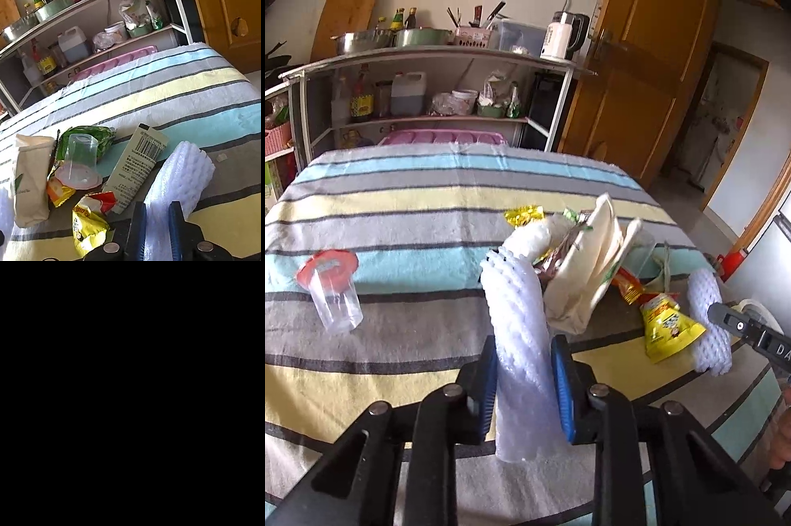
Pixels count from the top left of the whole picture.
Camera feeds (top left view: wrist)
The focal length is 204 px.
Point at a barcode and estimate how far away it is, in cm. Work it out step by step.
Pixel: (149, 146)
Opposite edges: (138, 142), (158, 152)
Apparent size = √((158 - 138)² + (152 - 142)²) = 22 px
Real size ≈ 2.0 cm
Distance from the camera = focal length · real size / apparent size = 204 · 2.0 / 22 = 18.5 cm
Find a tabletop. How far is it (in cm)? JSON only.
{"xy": [255, 141], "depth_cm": 16.7}
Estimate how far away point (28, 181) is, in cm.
15.8
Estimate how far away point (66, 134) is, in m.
0.192
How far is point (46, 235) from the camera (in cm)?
16.8
